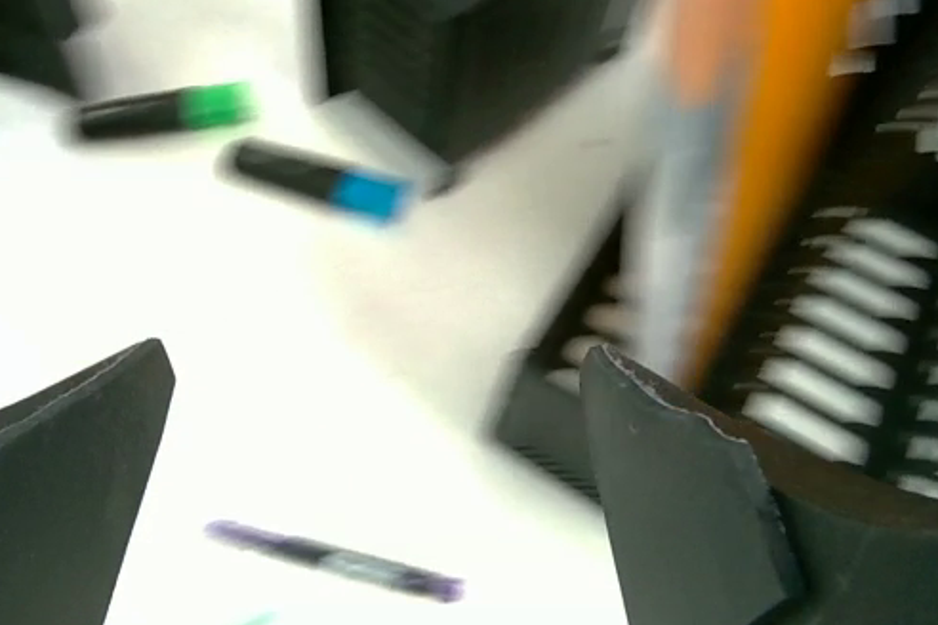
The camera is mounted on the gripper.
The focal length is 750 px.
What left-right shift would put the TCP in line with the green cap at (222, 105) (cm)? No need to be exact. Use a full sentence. The side offset from the fingertips to the green cap at (222, 105) works out to 10 cm to the left.
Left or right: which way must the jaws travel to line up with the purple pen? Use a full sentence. Aligning the TCP with the purple pen requires a shift to the left.
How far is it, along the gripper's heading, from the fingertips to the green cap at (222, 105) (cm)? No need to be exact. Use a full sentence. The approach depth from the fingertips to the green cap at (222, 105) is about 28 cm.
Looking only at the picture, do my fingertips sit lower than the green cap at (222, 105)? Yes.
